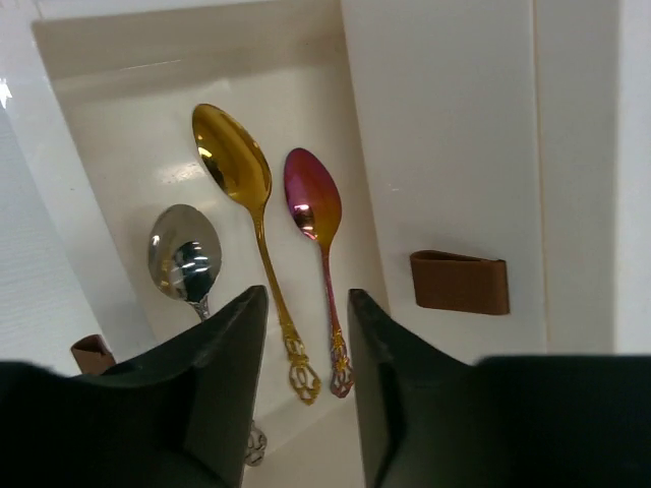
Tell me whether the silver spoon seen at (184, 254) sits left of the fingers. yes
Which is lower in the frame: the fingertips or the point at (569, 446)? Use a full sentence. The point at (569, 446) is lower in the frame.
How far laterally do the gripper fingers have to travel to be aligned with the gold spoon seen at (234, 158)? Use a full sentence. Centering the tool tip on the gold spoon seen at (234, 158) calls for a sideways translation of 40 millimeters left.
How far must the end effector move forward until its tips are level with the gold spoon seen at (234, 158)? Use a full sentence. In the pointing direction, the distance still to close between the jaws and the gold spoon seen at (234, 158) is 84 millimeters.
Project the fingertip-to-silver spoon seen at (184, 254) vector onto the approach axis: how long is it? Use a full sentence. The gripper's remaining advance to be level with the silver spoon seen at (184, 254) is 30 millimeters.
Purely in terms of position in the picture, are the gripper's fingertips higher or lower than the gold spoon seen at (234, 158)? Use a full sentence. In the picture, the gripper's fingertips appear lower than the gold spoon seen at (234, 158).
